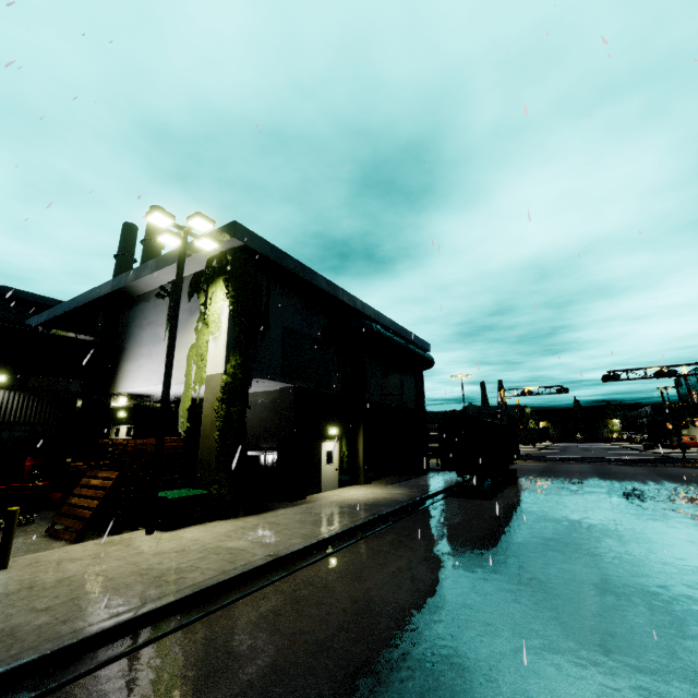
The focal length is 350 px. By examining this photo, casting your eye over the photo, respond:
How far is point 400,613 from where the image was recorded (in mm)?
5891

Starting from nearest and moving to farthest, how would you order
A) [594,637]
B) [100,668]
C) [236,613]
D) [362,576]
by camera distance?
[100,668]
[594,637]
[236,613]
[362,576]

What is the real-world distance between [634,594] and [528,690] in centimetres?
403

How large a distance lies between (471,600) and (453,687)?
8.09ft

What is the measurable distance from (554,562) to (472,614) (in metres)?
3.67

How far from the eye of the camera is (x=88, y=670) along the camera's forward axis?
4441 mm

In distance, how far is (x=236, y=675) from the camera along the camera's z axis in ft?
14.4

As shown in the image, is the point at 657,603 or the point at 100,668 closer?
the point at 100,668

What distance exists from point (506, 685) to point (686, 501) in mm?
17402

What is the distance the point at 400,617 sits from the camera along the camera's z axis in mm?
5746

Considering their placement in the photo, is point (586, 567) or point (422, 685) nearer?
point (422, 685)

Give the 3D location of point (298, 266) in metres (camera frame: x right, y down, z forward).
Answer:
(-2.35, -3.82, 16.19)

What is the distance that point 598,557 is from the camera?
332 inches

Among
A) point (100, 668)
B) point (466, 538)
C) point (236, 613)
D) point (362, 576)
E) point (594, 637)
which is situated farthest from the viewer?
point (466, 538)

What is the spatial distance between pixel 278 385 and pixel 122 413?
1500 centimetres

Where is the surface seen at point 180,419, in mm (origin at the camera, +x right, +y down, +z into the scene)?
(-6703, 2798, 13883)

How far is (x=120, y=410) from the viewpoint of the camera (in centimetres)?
2455

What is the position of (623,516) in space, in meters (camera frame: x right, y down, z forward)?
(9.96, 6.08, 12.67)

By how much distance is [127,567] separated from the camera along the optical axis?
7402 mm

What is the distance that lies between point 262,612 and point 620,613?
600 centimetres

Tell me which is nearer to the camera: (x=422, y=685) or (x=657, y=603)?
(x=422, y=685)

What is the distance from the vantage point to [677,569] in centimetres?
764

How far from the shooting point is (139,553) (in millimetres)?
8312
